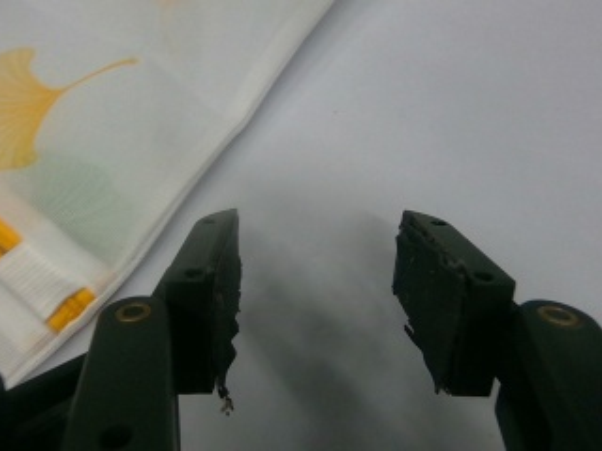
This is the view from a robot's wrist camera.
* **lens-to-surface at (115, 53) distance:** 15.7 centimetres
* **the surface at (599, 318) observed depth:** 12.5 centimetres
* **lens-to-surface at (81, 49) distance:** 15.7 centimetres
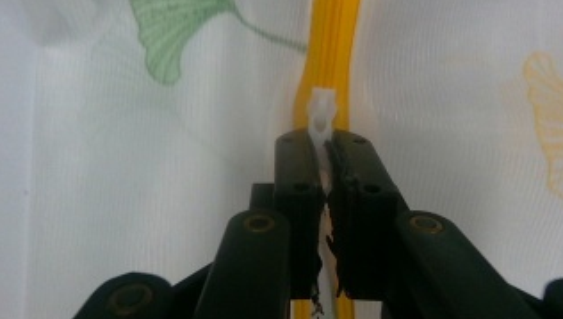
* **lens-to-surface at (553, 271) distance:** 14.9 centimetres
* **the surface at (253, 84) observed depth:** 13.2 centimetres
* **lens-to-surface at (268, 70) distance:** 13.2 centimetres
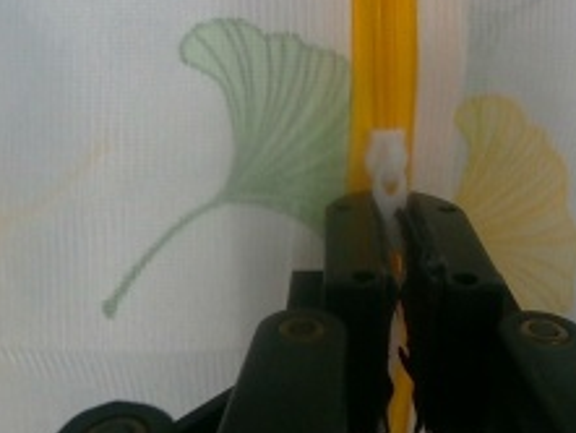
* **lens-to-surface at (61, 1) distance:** 11.8 centimetres
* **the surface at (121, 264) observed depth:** 12.6 centimetres
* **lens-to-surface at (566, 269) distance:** 13.4 centimetres
